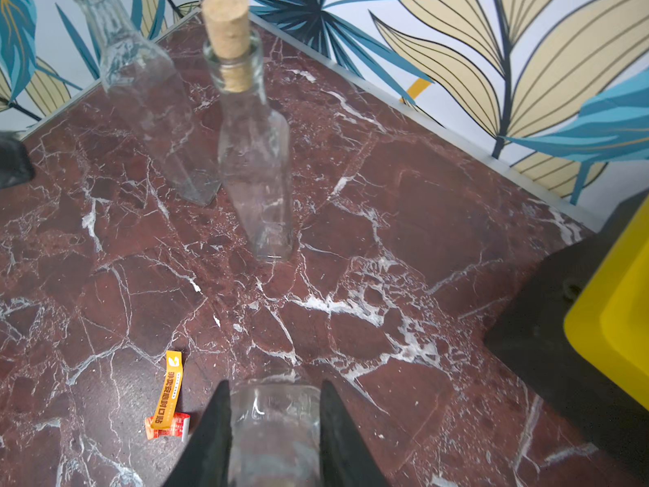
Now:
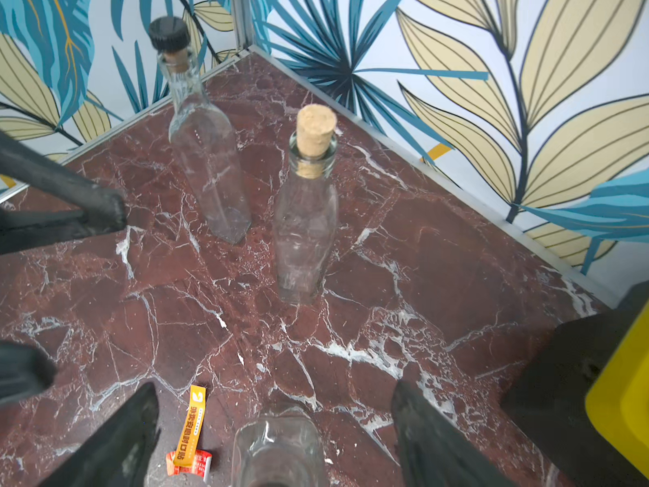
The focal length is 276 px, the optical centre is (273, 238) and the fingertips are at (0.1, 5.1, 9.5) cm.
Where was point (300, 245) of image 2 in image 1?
[250, 183]
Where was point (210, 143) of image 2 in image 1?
[148, 87]
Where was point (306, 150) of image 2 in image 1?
[221, 49]
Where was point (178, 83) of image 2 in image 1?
[100, 17]
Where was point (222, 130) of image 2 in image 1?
[163, 72]
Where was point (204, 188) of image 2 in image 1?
[170, 151]
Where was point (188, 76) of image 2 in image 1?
[109, 7]
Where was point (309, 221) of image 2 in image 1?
[252, 150]
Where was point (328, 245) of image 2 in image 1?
[283, 182]
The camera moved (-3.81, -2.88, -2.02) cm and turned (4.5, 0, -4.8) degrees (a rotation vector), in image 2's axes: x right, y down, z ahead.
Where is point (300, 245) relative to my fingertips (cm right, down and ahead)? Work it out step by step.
Same point in image 1: (250, 183)
Lens distortion: small
Corrected for the turn = (250, 183) rotated by (-4.5, 0, 4.8) degrees = (254, 204)
Disparity in x = 254 - 300 = -46 px
Pixels from centre = 254 - 273 = -19 px
Depth = (focal length · move right - pixels from centre · move ahead) / disparity = (276 · (-3.81) - (-19) · (-2.02)) / (-46) = (-1051.56 - 38.38) / (-46) = -1089.94 / (-46) = 23.7 cm
Right of the camera = (x - centre x) · depth / focal length = (300 - 273) · 23.7 / 276 = 2.3 cm
Down from the camera = (y - centre y) · depth / focal length = (245 - 238) · 23.7 / 276 = 0.6 cm
From the fingertips = (right, down, depth) - fingertips = (2.3, 0.6, 23.7) - (0.1, 5.1, 9.5) = (2.2, -4.5, 14.2) cm
Between the fingers? no
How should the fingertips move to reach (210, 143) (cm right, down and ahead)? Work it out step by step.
Same point in image 1: (148, 87)
Lens distortion: small
Corrected for the turn = (148, 87) rotated by (-4.5, 0, 4.8) degrees = (165, 105)
Disparity in x = 165 - 210 = -45 px
Pixels from centre = 165 - 273 = -108 px
Depth = (focal length · move right - pixels from centre · move ahead) / disparity = (276 · (-3.81) - (-108) · (-2.02)) / (-45) = (-1051.56 - 218.16) / (-45) = -1269.72 / (-45) = 28.2 cm
Right of the camera ≈ -6.4 cm
Down from the camera ≈ -9.0 cm
From the fingertips = (right, down, depth) - fingertips = (-6.4, -9.0, 28.2) - (0.1, 5.1, 9.5) = (-6.5, -14.1, 18.7) cm
Between the fingers? no
